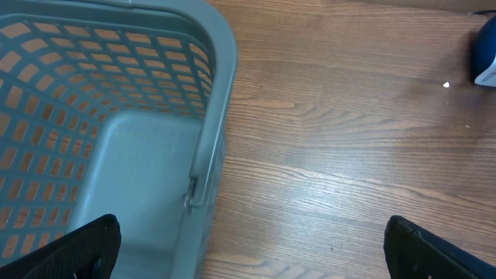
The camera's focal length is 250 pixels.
can u tell if the grey basket at column 118, row 67 is left or right of gripper
Format: JSON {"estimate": "left"}
how far do the fingers have to go forward to get to the grey basket at column 118, row 67
Answer in centimeters. Format: JSON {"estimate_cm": 25.7}
on the wrist cam picture how far up or down is the grey basket at column 118, row 67 from where the fingers aim
Answer in centimeters. Format: JSON Positive means down. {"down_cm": -1.6}
